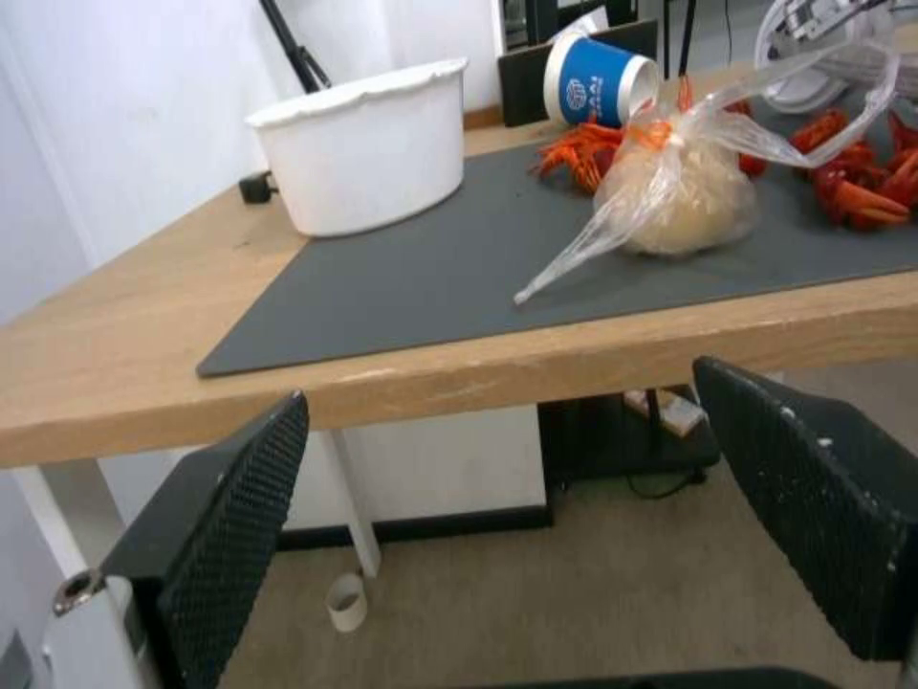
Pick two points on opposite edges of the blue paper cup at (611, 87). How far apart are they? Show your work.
Actual span ≈ 13.1 cm
Edges: (546, 71), (655, 98)
Span in pixels = sqrt((655 - 546)^2 + (98 - 71)^2) = 112 px
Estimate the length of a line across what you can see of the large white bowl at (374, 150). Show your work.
Actual span ≈ 18.4 cm
Edges: (275, 180), (462, 125)
Span in pixels = sqrt((462 - 275)^2 + (180 - 125)^2) = 195 px
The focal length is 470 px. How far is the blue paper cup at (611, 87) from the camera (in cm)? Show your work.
Depth = focal length * actual span / span in pixels = 470 * 13.1 / 112 = 55.0 cm
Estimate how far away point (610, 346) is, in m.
0.224
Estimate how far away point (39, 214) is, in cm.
88.1
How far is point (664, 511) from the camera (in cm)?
112.6
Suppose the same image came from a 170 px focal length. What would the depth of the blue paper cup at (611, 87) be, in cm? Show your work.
Depth = focal length * actual span / span in pixels = 170 * 13.1 / 112 = 19.9 cm
